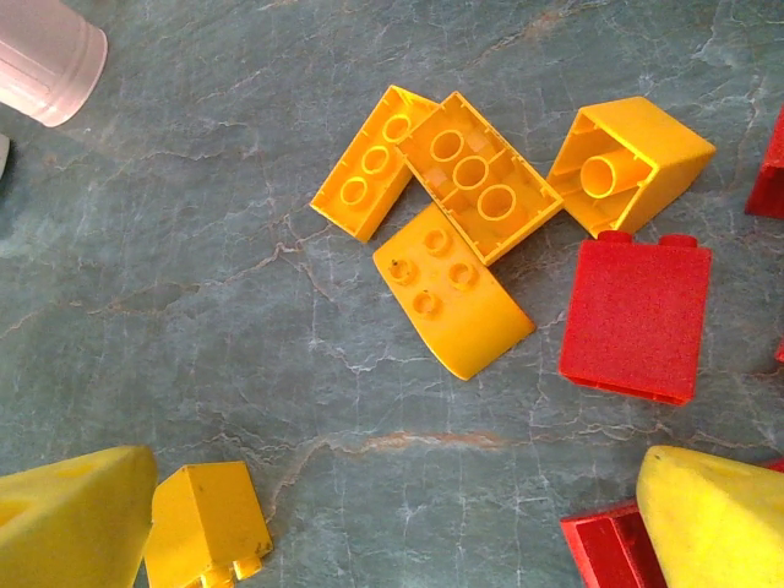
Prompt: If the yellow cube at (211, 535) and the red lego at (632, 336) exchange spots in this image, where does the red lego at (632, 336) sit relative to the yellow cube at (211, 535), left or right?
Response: left

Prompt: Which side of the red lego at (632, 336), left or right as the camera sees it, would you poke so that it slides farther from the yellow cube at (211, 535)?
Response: left

